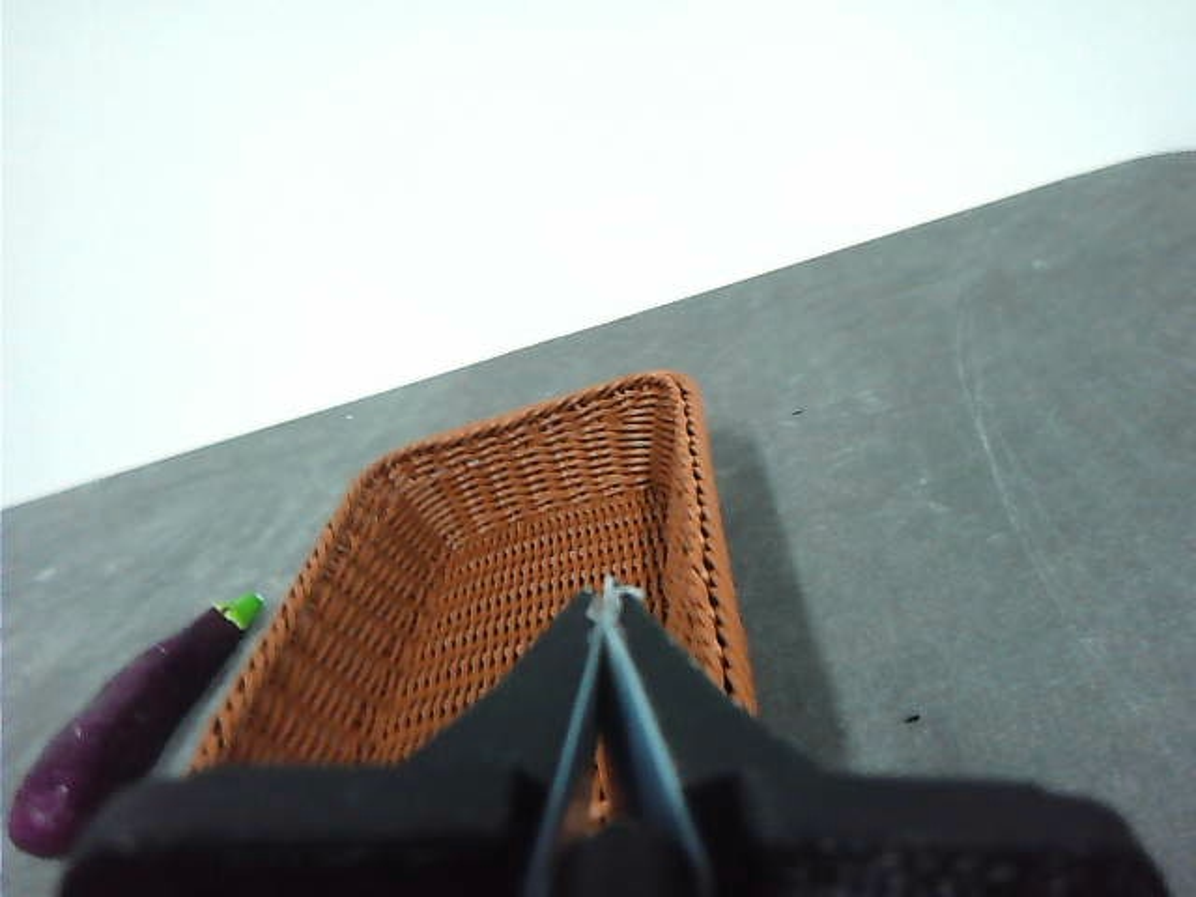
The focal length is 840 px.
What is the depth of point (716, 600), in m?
0.275
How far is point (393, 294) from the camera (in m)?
0.743
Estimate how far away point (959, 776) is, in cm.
26.3
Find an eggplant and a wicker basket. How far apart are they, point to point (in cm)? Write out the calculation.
Eggplant: pixel (109, 746), depth: about 37.8 cm
Wicker basket: pixel (468, 533), depth: about 47.3 cm
Difference in the image plane: about 16.7 cm
Depth difference = 47.3 - 37.8 = 9.5 cm
Distance = sqrt(difference in the image plane^2 + depth difference^2) = sqrt(16.7^2 + 9.5^2) = 19.2 cm
